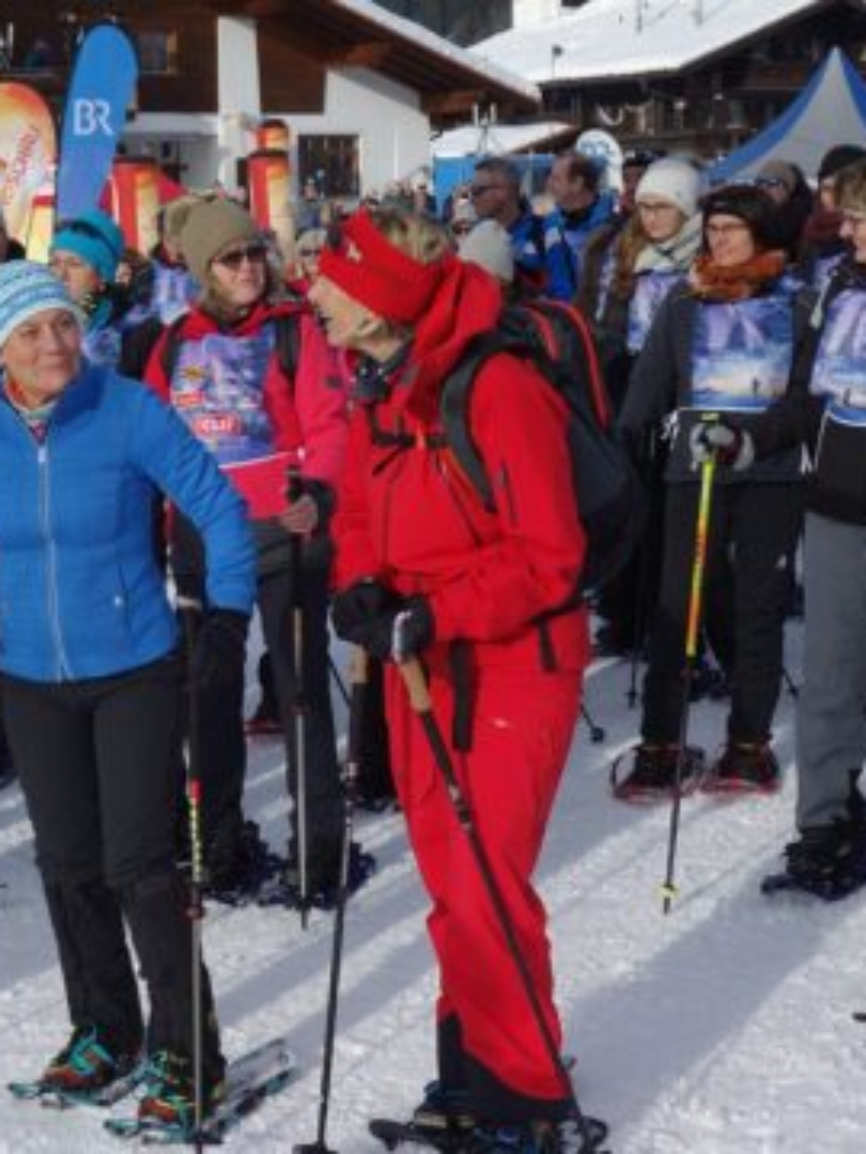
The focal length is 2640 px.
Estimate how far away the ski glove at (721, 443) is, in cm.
693.3
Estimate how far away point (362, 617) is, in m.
4.88
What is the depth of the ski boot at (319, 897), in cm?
636.6
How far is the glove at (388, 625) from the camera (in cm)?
482.0
